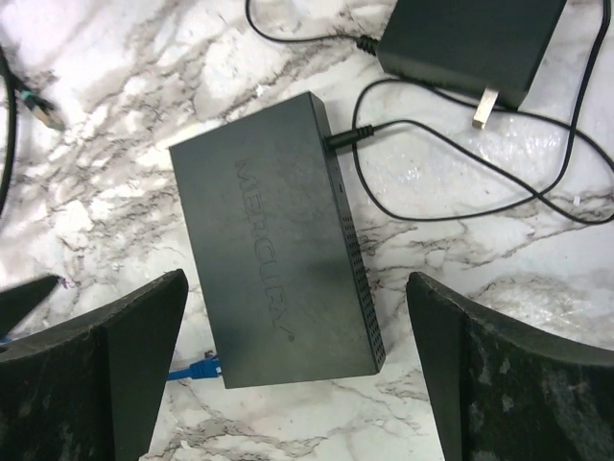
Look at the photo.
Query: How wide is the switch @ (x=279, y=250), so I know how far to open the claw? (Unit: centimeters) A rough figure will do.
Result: 10 cm
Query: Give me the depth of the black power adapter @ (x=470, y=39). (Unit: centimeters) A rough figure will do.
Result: 17 cm
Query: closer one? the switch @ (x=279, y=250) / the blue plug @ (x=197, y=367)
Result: the switch
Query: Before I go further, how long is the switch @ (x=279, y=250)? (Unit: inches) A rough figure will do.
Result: 6 in
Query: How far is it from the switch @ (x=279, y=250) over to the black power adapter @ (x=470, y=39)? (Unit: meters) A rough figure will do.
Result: 0.14 m
